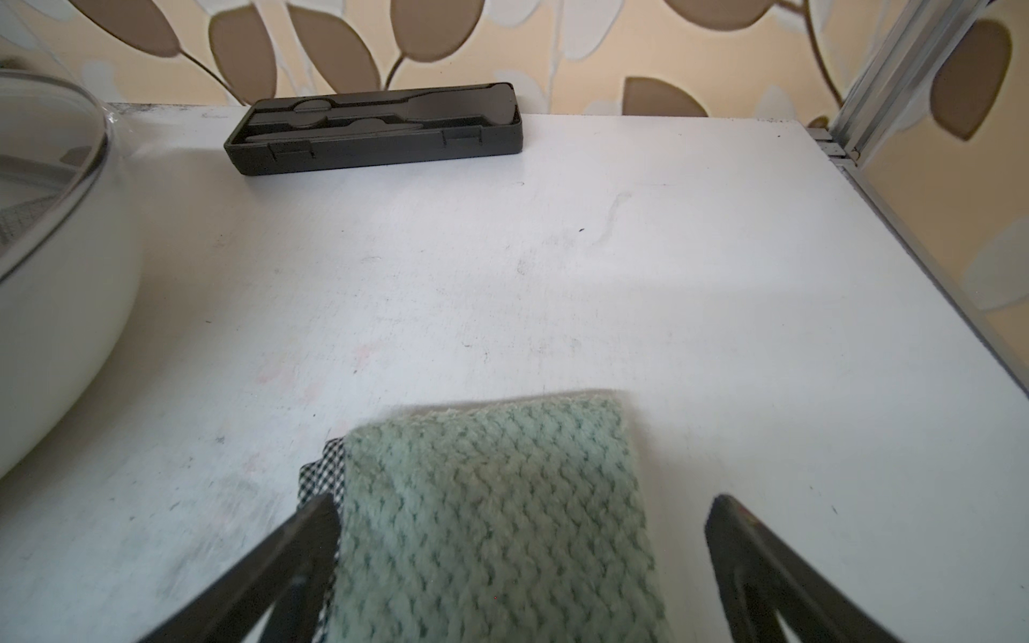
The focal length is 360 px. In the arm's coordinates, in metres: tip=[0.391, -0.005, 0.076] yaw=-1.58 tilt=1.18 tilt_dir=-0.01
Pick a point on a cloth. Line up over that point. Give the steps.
Cloth: at (489, 488)
Going straight down, the gripper lands at: (519, 558)
Gap right in the picture ≈ -0.012 m
Gap up in the picture ≈ 0.021 m
Picture right, in the arm's axes = (cos(yaw), sin(yaw)) = (cos(-1.58), sin(-1.58)) = (-0.009, -1.000)
Picture up, in the arm's axes = (-sin(yaw), cos(yaw)) = (1.000, -0.009)
Move = gap right × picture right + gap up × picture up = -0.012 × (-0.009, -1.000) + 0.021 × (1.000, -0.009) = (0.021, 0.012) m
New position = tip + move = (0.391, -0.005) + (0.021, 0.012) = (0.412, 0.007) m
Length of the move = √(0.021² + 0.012²) = 0.024 m
Lined up already (within 0.02 m)? 0.024 ≥ 0.02, so no
